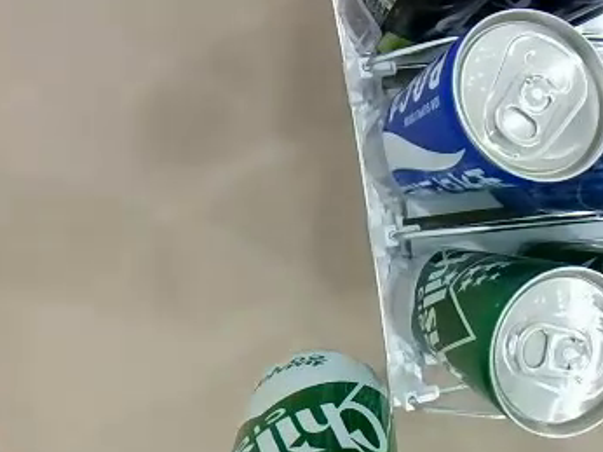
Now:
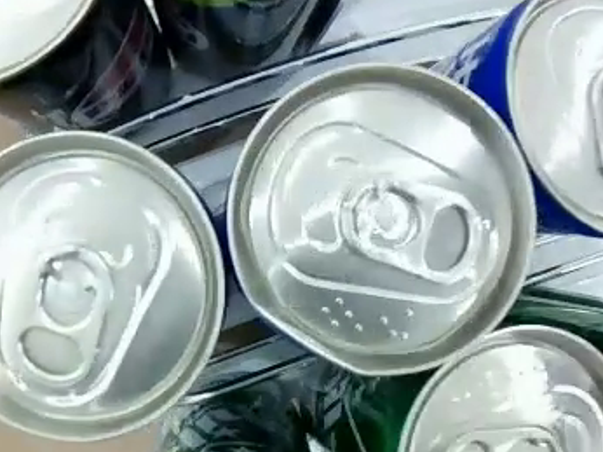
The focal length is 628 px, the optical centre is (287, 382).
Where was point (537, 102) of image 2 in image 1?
out of view
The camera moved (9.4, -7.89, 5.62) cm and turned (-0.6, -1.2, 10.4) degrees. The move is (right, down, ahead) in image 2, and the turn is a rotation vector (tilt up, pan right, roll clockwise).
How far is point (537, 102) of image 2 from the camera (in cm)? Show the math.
Match in image 1: out of view, so can't triangulate
Depth ≈ 9.7 cm
